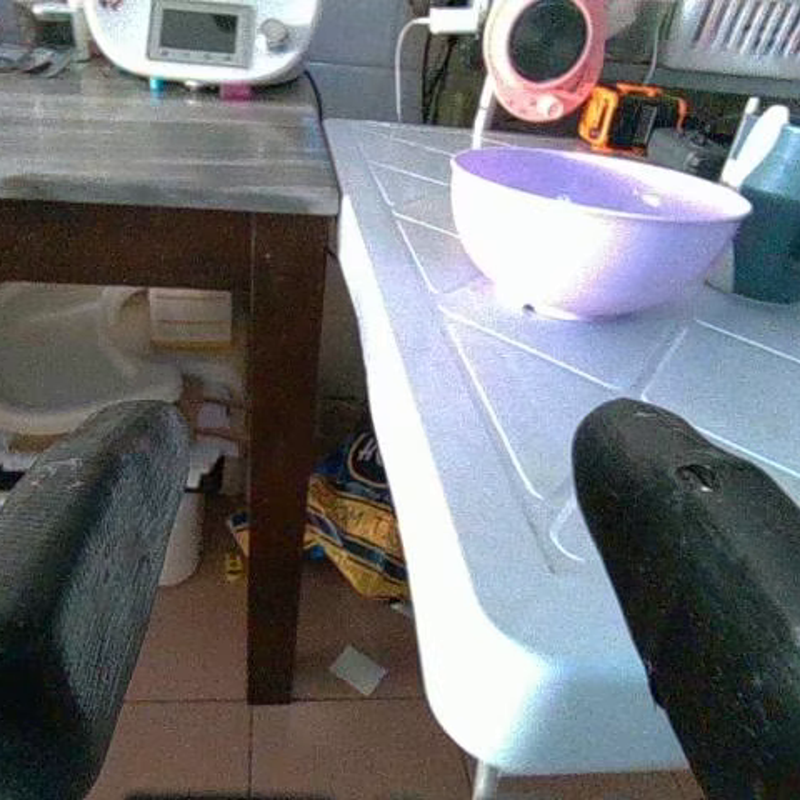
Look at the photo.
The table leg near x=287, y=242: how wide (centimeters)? 6.0 cm
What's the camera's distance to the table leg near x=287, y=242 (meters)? 0.541 m
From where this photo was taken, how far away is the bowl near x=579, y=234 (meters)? 0.286 m
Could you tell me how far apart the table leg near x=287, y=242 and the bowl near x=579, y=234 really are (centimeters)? 29.8 cm
